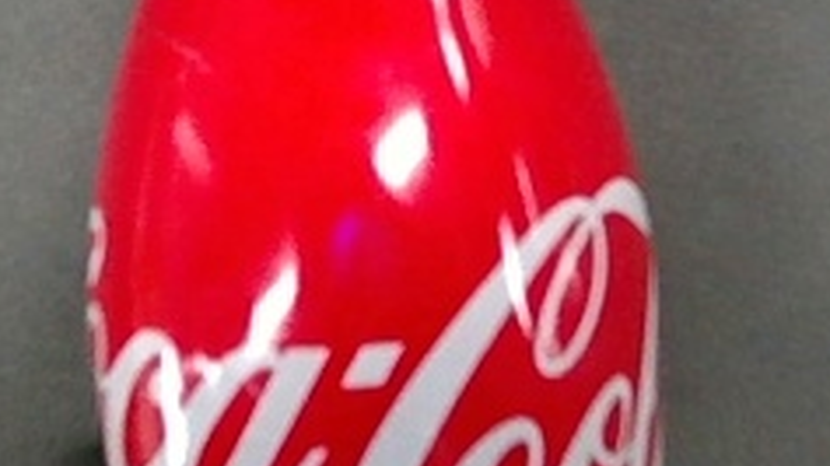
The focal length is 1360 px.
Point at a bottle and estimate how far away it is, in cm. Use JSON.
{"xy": [376, 317], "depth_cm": 10.2}
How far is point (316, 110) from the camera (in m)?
0.10
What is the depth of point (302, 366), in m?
0.10
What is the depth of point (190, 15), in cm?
10.8
